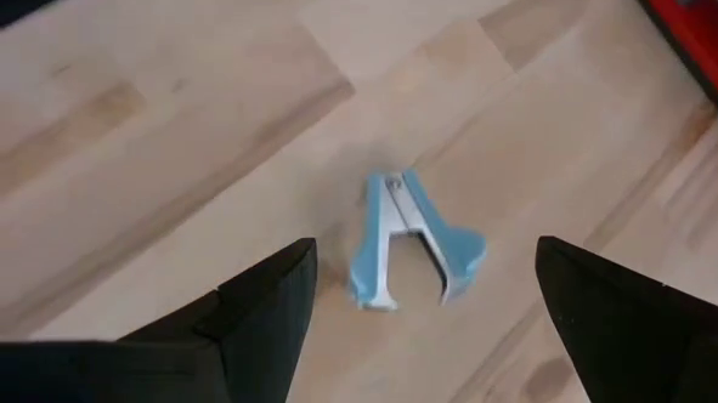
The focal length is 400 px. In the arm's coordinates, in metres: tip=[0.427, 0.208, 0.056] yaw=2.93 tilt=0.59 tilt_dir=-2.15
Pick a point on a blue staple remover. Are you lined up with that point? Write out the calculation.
Blue staple remover: pixel (403, 214)
Where the gripper would land: (385, 255)
Error right in the image ~ 0.004 m
Error up in the image ~ 0.016 m
Image right, in the arm's axes = (cos(yaw), sin(yaw)) = (cos(2.93), sin(2.93)) = (-0.978, 0.210)
Image up, in the arm's axes = (-sin(yaw), cos(yaw)) = (-0.210, -0.978)
Move = error right * image right + error up * image up = 0.004 * (-0.978, 0.210) + 0.016 * (-0.210, -0.978) = (-0.007, -0.015) m
Target = tip + move = (0.427, 0.208) + (-0.007, -0.015) = (0.420, 0.193) m
Length of the move = sqrt((-0.007)**2 + (-0.015)**2) = 0.017 m
Lined up (within 0.02 m)? 0.017 < 0.02, so yes
